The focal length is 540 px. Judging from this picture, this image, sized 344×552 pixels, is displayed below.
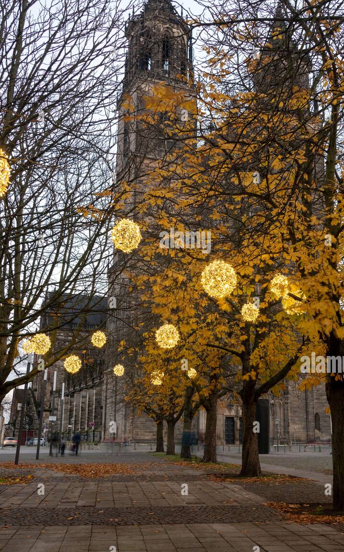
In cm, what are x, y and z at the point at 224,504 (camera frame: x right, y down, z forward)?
(105, 459, 1106)

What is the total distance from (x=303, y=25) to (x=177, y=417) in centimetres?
2824

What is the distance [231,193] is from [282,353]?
786cm

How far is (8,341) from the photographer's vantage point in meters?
17.6

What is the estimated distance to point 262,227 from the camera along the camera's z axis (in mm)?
8919

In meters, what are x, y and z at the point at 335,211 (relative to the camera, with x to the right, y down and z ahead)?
(3.18, -1.27, 10.52)

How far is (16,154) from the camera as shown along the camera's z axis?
34.3 feet

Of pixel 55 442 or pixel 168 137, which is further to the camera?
pixel 55 442

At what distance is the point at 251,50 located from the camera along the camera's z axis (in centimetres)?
693

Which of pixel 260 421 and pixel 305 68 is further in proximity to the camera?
pixel 260 421

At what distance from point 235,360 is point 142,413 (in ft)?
112

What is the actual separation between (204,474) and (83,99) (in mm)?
13619

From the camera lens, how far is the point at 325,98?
8790 mm

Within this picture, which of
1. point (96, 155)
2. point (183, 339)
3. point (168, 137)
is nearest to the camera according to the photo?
point (168, 137)

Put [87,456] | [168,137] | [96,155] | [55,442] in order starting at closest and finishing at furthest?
[168,137], [96,155], [87,456], [55,442]

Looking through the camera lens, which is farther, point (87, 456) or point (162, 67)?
point (87, 456)

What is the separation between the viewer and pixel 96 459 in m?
29.5

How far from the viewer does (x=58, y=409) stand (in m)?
65.4

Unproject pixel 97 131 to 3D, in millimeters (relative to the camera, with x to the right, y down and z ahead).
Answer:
(-1145, -2222, 8331)

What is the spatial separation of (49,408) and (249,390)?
26221mm

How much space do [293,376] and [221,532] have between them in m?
7.82

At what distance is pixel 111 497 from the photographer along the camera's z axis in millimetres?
12067

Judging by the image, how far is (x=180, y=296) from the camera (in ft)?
42.2
